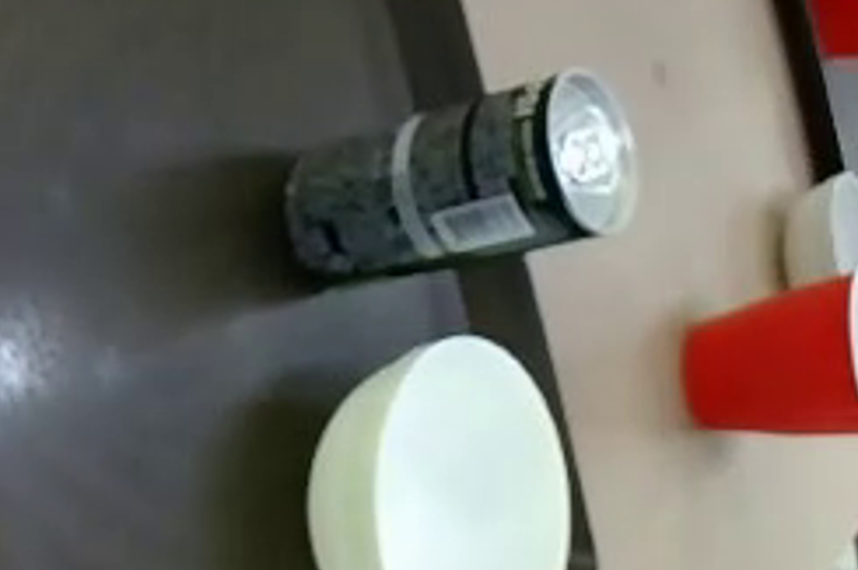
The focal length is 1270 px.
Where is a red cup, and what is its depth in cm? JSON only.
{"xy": [814, 358], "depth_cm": 63.1}
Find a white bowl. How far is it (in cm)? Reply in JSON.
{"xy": [439, 470], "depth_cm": 40.3}
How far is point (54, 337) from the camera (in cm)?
35.0
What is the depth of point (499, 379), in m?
0.434
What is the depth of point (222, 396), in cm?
40.0
